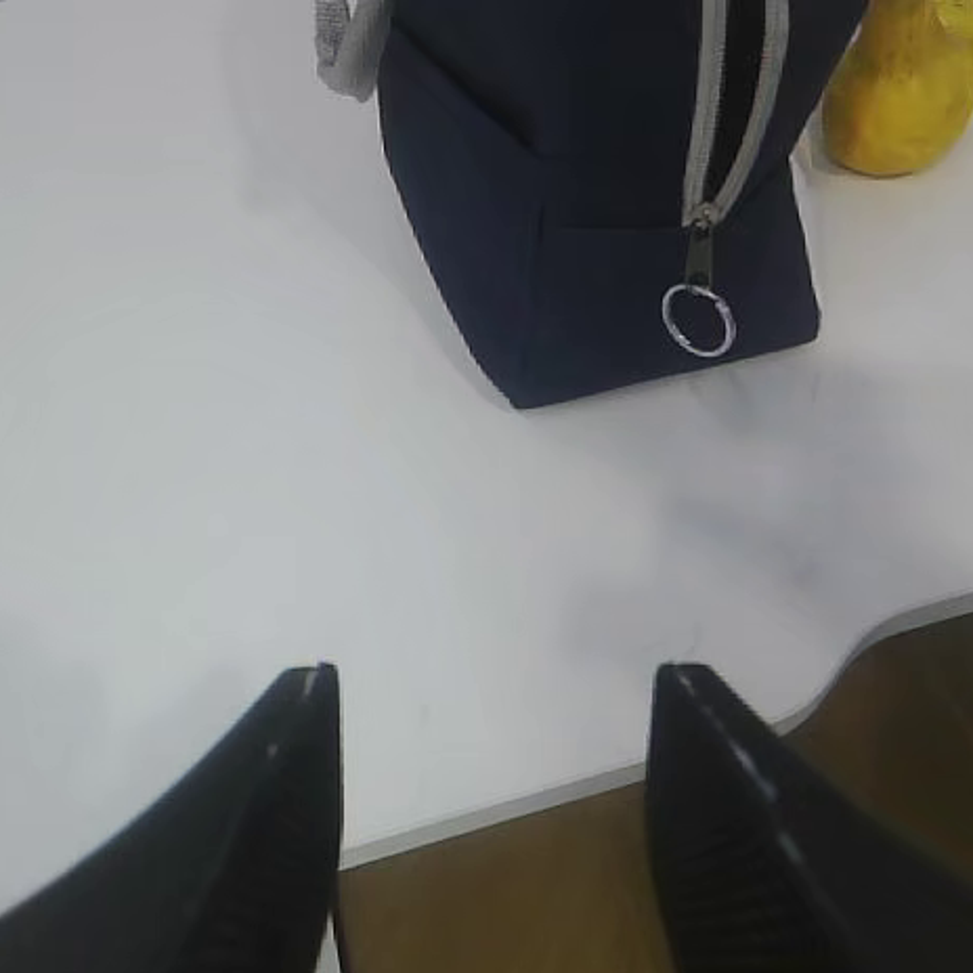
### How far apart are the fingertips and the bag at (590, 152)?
The bag at (590, 152) sits 26 centimetres from the gripper's fingertips.

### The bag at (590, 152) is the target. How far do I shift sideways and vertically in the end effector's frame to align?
To center the bag at (590, 152) on the tool axis, the gripper moves 3 centimetres right and 5 centimetres up.

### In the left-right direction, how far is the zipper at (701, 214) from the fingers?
Centering the tool tip on the zipper at (701, 214) calls for a sideways translation of 8 centimetres right.

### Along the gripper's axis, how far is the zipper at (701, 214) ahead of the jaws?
The axial distance from the jaws to the zipper at (701, 214) is 27 centimetres.

